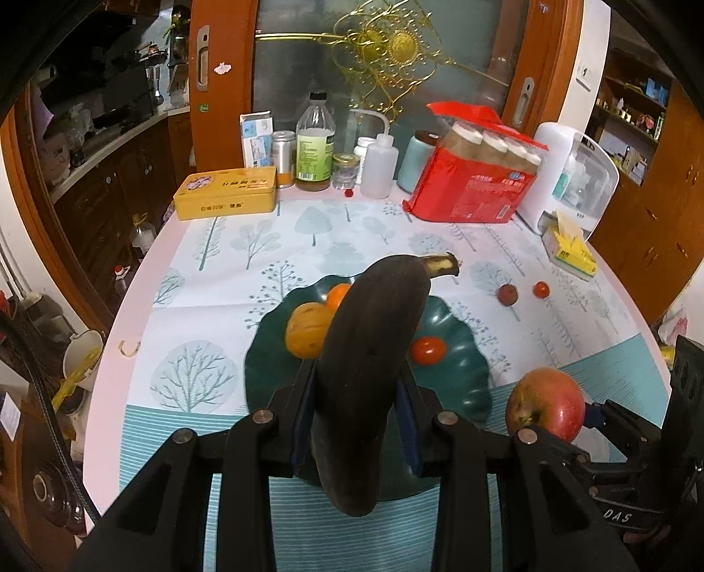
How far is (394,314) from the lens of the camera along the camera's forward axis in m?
0.10

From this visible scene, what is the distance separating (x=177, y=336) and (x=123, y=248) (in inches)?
49.91

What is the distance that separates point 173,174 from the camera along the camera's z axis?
1.50 meters

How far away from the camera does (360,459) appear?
101 millimetres

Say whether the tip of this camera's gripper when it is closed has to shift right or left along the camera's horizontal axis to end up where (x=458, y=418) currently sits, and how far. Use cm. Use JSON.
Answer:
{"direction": "right", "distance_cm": 3.5}

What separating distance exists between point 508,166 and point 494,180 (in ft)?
0.15

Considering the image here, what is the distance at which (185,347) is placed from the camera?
251mm

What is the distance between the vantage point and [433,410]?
3.32 inches

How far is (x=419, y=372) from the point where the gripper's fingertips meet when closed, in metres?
0.16

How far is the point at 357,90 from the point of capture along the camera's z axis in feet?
1.50

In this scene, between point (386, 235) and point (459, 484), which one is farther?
point (386, 235)

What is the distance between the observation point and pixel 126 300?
0.903 ft

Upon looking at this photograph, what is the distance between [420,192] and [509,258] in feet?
0.69

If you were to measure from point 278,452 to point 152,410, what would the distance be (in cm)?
23.0

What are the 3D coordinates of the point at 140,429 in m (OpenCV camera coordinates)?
(-0.206, 0.128, 0.182)

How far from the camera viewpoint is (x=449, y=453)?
0.06 m

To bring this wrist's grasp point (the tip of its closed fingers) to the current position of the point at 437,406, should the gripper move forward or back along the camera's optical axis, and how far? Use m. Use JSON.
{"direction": "back", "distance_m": 0.044}

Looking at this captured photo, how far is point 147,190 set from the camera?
1198 mm

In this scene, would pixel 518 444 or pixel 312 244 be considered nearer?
pixel 518 444

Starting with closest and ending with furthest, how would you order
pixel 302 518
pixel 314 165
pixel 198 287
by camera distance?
pixel 302 518, pixel 198 287, pixel 314 165

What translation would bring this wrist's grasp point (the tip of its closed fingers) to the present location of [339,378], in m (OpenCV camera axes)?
(-0.004, -0.004, -0.031)

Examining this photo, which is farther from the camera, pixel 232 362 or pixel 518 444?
pixel 232 362

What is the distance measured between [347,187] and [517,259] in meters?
0.37

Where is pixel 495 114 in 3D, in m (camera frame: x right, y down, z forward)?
(0.257, -0.326, 0.345)

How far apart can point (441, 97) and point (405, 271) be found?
0.62m

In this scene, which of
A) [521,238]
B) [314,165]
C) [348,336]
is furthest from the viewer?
[521,238]

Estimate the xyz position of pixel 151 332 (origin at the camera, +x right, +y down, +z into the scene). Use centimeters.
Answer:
(-23.5, 4.0, 25.4)
